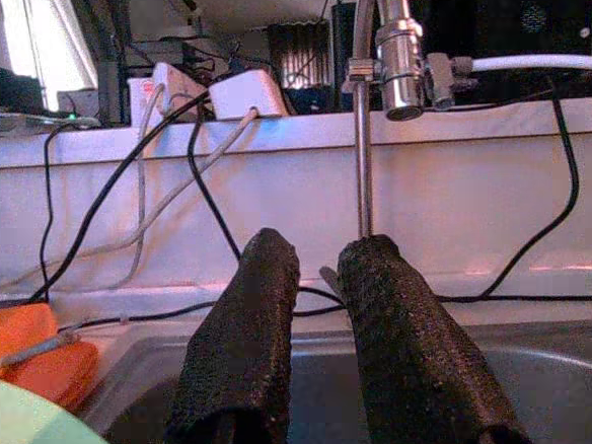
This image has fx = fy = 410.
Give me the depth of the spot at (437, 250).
49.8 cm
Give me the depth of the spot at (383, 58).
24.5 cm
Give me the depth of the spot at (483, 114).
43.2 cm
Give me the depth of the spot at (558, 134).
44.4 cm
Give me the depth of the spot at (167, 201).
44.1 cm
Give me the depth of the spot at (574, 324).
43.4 cm
